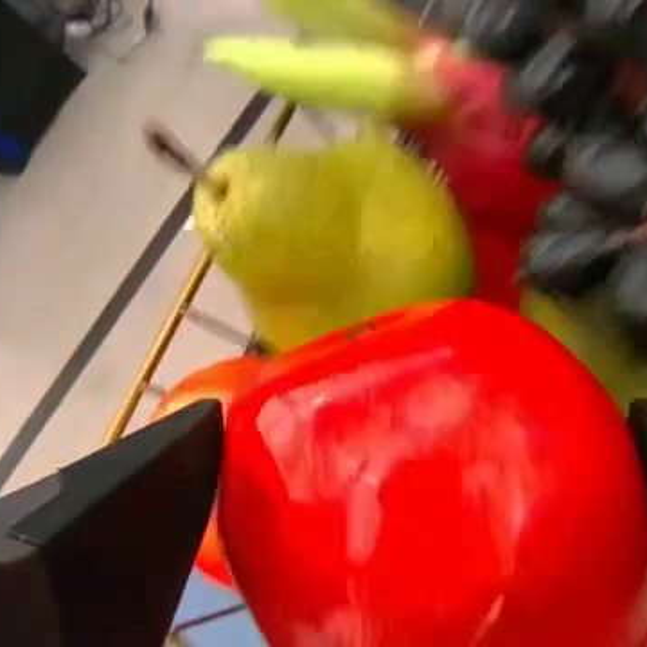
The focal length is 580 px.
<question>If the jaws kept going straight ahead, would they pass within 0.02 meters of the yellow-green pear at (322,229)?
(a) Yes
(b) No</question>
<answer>(b)</answer>
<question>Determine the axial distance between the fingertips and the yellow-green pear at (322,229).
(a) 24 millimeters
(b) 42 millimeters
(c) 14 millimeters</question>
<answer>(b)</answer>
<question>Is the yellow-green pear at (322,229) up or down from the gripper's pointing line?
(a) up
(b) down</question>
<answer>(a)</answer>
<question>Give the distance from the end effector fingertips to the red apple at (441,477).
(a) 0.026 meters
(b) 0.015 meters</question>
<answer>(a)</answer>
